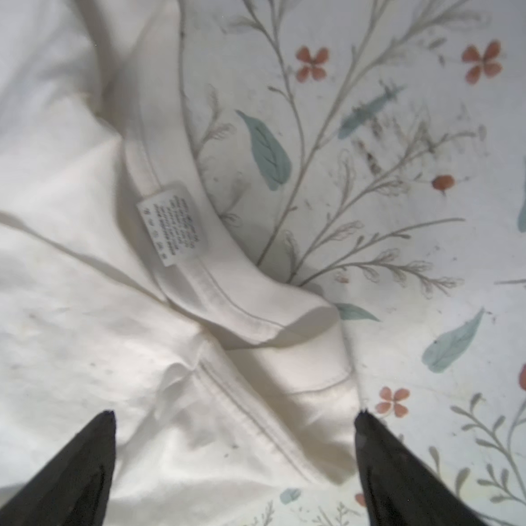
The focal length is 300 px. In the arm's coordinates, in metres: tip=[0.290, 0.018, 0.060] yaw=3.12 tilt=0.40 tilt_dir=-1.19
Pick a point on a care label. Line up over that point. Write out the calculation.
Care label: pixel (169, 214)
Where the gripper would land: (249, 364)
Gap right in the image ≈ -0.036 m
Gap up in the image ≈ 0.065 m
Image right, in the arm's axes = (cos(yaw), sin(yaw)) = (cos(3.12), sin(3.12)) = (-1.000, 0.022)
Image up, in the arm's axes = (-sin(yaw), cos(yaw)) = (-0.022, -1.000)
Move = gap right × image right + gap up × image up = -0.036 × (-1.000, 0.022) + 0.065 × (-0.022, -1.000) = (0.035, -0.066) m
Goal = tip + move = (0.290, 0.018) + (0.035, -0.066) = (0.325, -0.048) m
Distance to move = √(0.035² + (-0.066)²) = 0.075 m
Lined up to begin with (within 0.02 m)? 0.075 ≥ 0.02, so no
